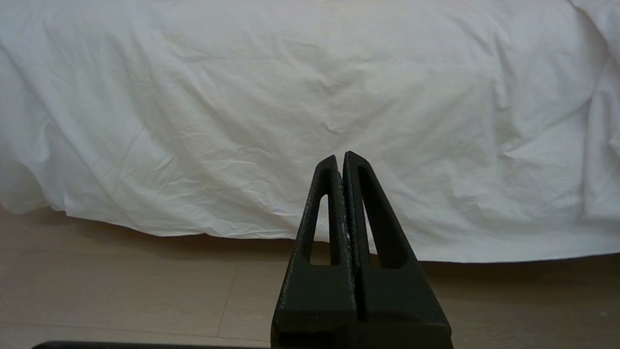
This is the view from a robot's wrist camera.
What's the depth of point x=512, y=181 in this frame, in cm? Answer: Close to 58.7 cm.
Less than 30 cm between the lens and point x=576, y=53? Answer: No.
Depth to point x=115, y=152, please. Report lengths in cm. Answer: Roughly 62.0 cm.
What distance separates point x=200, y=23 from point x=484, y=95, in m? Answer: Around 0.497 m, point to point.
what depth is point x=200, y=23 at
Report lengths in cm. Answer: Looks like 57.8 cm.
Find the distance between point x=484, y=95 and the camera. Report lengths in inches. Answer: The depth is 21.5 in.
